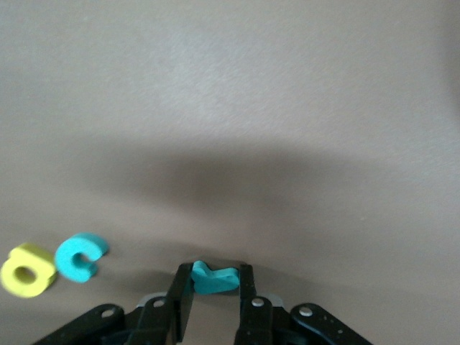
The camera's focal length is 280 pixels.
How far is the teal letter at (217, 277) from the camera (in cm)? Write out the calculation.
Physical span ~ 2.6 cm
Opposite edges: (191, 277), (239, 277)
Apparent span = 239 - 191 = 48 px
Depth = focal length * physical span / apparent span = 280 * 2.6 / 48 = 15.2 cm
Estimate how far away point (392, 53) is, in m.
0.142
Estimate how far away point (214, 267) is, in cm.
15.8
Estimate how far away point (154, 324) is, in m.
0.098
